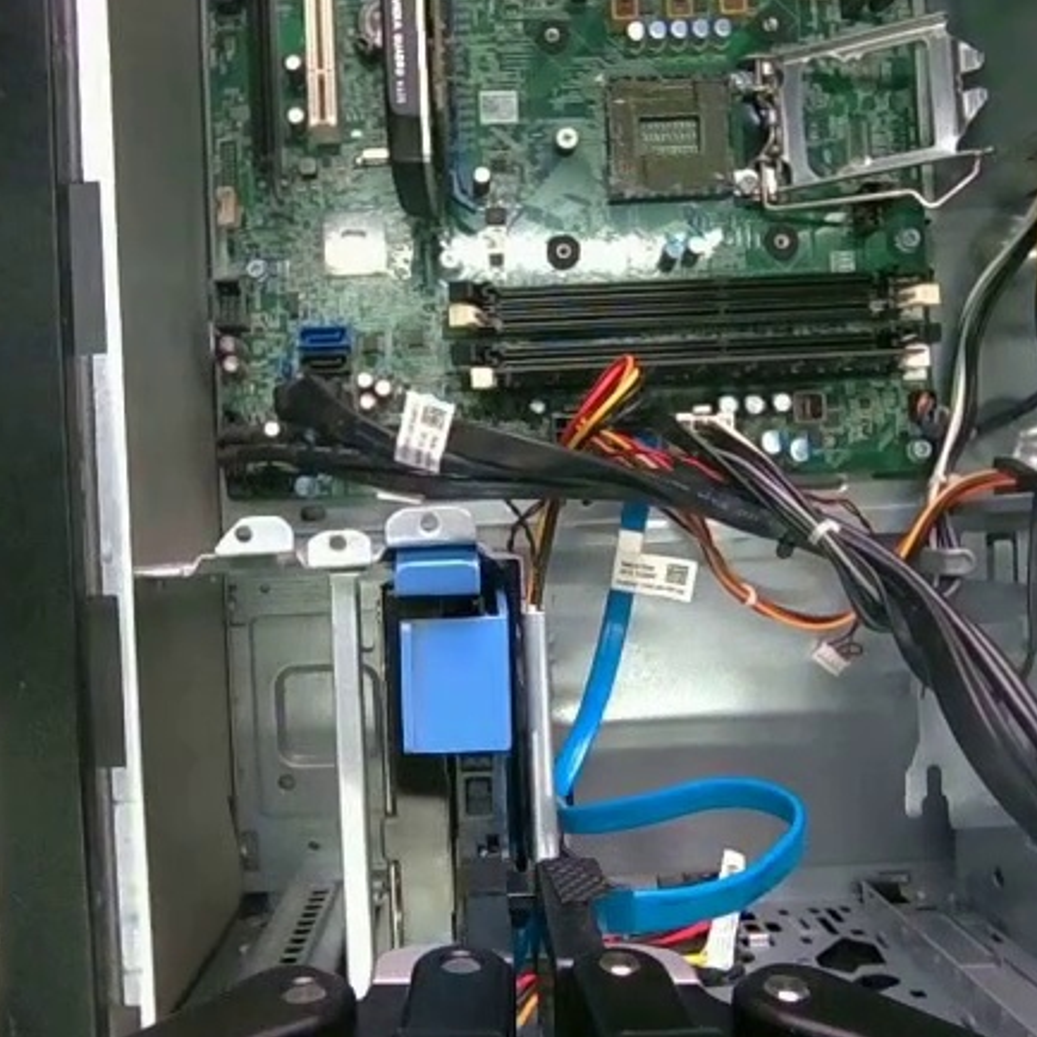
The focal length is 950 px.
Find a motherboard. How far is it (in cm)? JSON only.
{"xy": [493, 182], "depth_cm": 32.3}
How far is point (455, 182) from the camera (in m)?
0.31
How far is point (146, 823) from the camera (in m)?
0.18
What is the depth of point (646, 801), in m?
0.23
